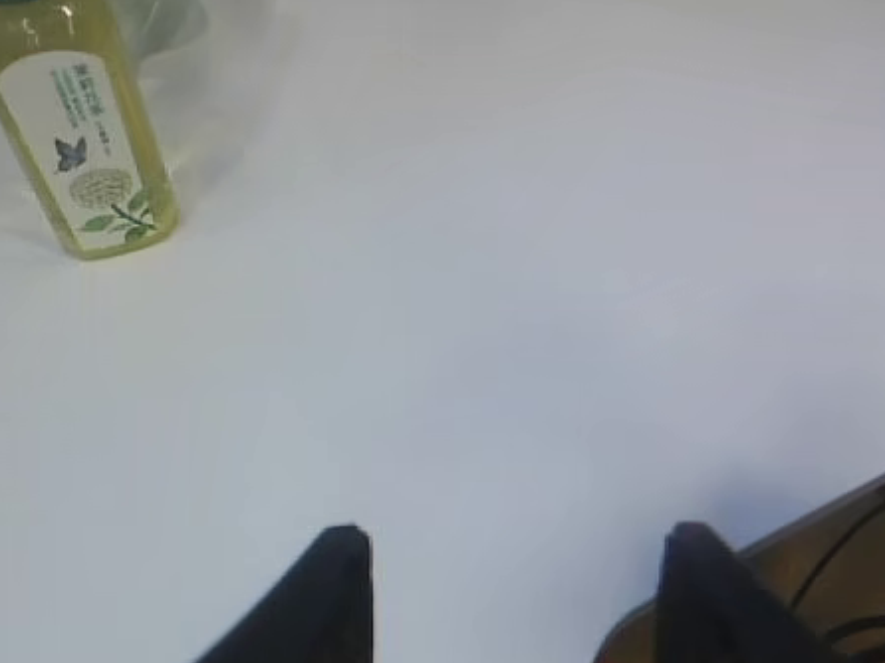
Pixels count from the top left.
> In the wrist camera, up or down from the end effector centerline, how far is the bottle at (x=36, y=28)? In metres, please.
Up by 0.045 m
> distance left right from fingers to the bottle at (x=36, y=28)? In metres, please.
Left by 0.193 m
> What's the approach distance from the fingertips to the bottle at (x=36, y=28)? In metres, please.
0.317 m
